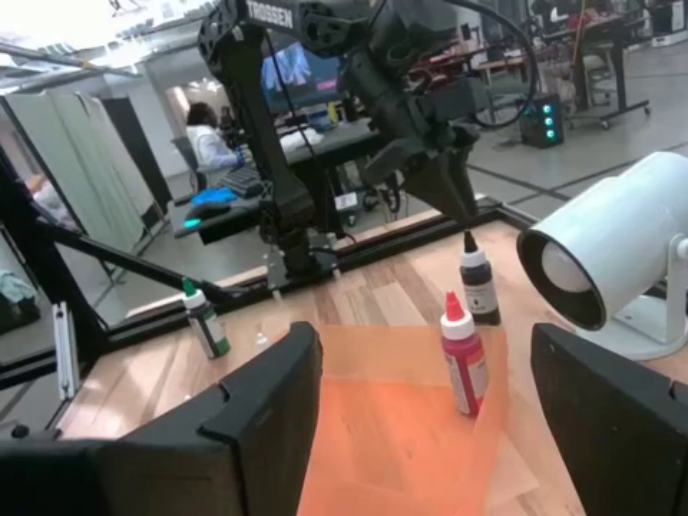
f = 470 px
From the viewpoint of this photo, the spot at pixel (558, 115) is 4.15 m away.
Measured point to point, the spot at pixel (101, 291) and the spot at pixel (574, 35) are 4.61 m apart.
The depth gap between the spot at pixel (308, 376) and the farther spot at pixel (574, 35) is 4.07 m.
